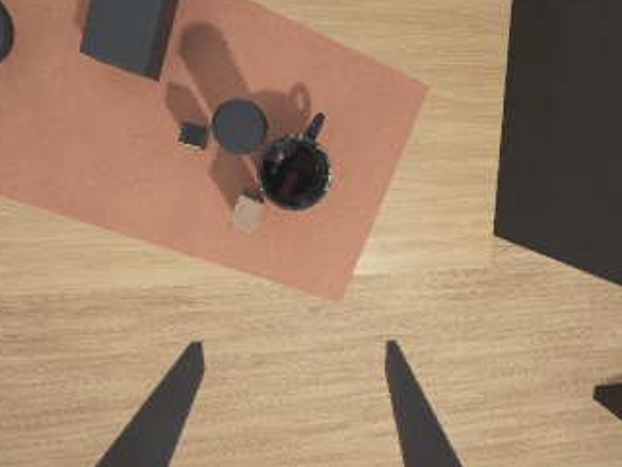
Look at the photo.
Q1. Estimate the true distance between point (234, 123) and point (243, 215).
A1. 11.1 cm

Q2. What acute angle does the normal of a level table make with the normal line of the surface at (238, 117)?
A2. 0 degrees

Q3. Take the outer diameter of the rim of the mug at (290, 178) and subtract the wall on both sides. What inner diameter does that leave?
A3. 7.8 cm

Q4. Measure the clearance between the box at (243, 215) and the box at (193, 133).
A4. 6.4 cm

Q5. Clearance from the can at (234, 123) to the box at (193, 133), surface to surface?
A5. 1.3 cm

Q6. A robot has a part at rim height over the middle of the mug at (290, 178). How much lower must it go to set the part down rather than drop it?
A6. 7.4 cm

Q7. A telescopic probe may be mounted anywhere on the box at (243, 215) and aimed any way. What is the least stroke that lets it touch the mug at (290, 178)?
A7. 0.7 cm

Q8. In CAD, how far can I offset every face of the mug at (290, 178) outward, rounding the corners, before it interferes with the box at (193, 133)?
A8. 6.3 cm

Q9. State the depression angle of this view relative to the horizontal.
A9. 75 degrees

